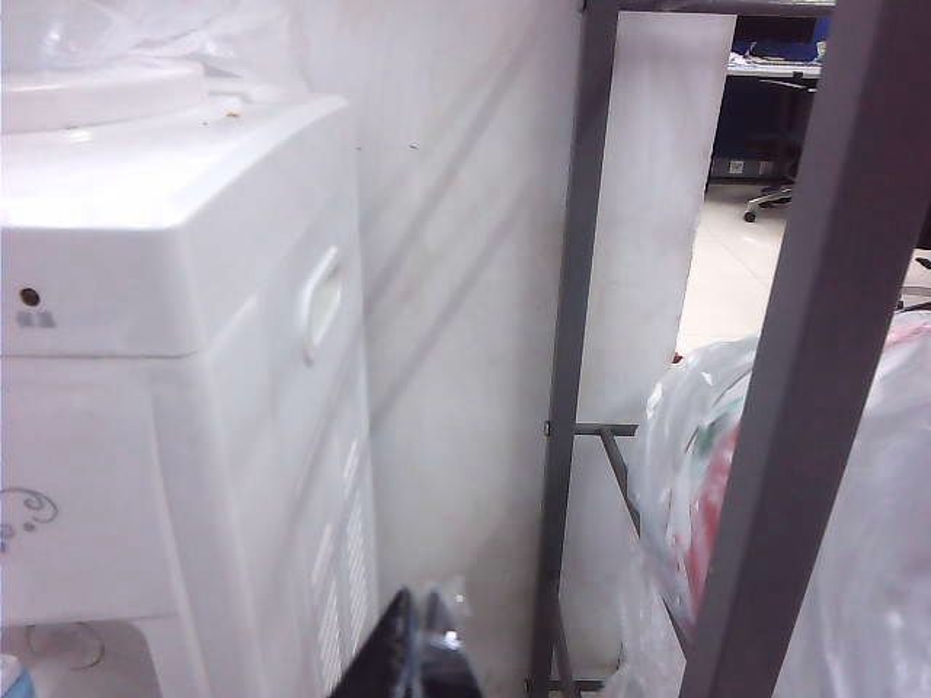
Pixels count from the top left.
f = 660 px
Am I to the right of the grey metal rack at x=575, y=365, meaning I should slide left? Nope.
Report the distance the grey metal rack at x=575, y=365 lies ahead of the fingertips along the gripper's heading. Use cm. Tell me briefly. Around 36.1cm forward.
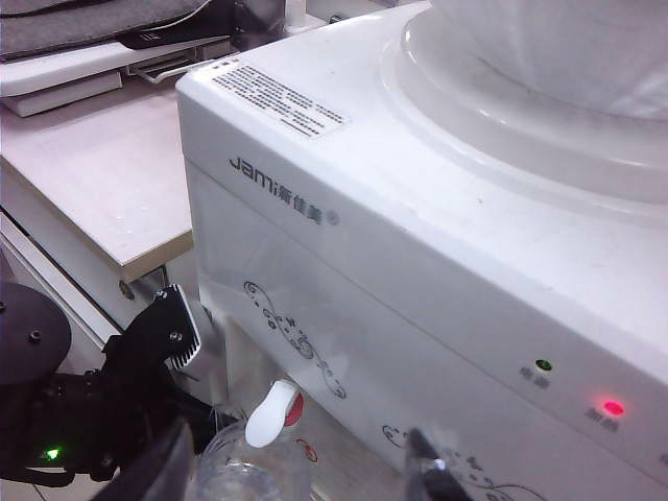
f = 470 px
Am I to the right of the switch at x=270, y=415, meaning I should slide left? Yep.
Report the distance the switch at x=270, y=415 lies ahead of the fingertips along the gripper's heading. Use cm. Tell me briefly. Around 12.6cm forward.
